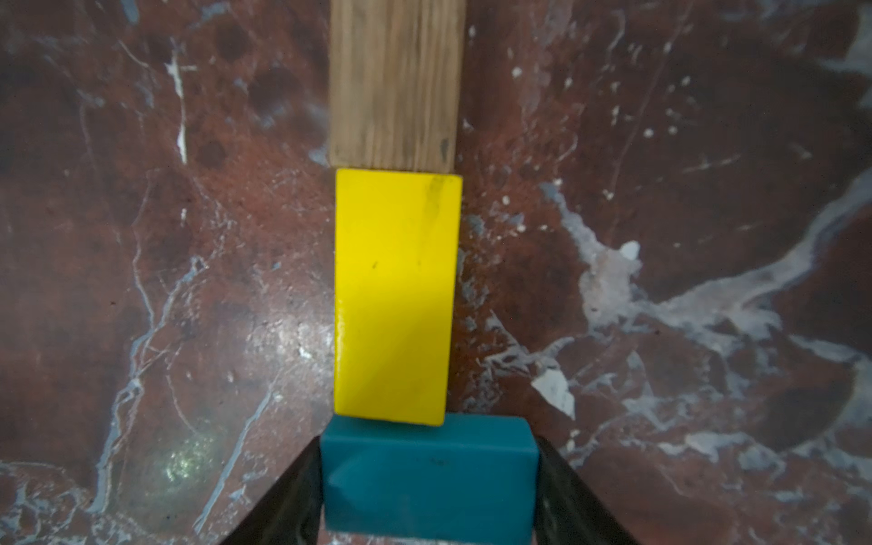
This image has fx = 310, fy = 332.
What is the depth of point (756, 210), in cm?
8.1
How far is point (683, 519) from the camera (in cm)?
9.7
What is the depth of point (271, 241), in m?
0.092
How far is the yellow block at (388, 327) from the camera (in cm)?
7.5
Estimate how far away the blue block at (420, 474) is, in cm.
8.4
